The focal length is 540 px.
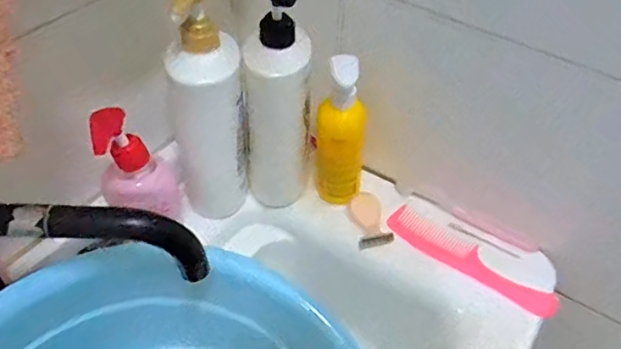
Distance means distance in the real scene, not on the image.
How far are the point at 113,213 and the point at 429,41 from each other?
36.1cm

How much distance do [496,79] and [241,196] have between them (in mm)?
319

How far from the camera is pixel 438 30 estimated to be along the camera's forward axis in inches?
21.74

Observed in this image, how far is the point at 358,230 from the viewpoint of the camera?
0.65 m

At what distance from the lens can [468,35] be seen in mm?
532

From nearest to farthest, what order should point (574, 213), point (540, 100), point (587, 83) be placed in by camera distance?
point (587, 83), point (540, 100), point (574, 213)

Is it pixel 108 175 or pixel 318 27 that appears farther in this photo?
pixel 318 27

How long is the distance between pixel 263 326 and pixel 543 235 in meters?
0.35

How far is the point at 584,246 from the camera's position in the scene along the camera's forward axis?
2.009 feet

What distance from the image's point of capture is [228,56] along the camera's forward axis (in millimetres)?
544

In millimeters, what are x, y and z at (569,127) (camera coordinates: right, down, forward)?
(261, -48, 534)

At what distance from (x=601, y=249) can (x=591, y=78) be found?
0.23 meters

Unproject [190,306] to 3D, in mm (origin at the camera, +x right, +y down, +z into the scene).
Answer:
(-116, 128, 534)

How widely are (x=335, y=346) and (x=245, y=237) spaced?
21.8 cm

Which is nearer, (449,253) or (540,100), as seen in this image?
(540,100)

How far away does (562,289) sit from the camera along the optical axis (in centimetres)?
64.9

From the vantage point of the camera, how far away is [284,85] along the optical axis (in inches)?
22.28

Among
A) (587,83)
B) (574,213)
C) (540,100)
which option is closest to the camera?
(587,83)

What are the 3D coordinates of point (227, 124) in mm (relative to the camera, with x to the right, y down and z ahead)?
(-89, -54, 594)

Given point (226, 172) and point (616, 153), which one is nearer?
point (616, 153)

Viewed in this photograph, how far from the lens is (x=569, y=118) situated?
52.6cm

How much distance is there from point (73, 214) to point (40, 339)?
16.1cm

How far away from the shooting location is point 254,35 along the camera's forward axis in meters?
0.54
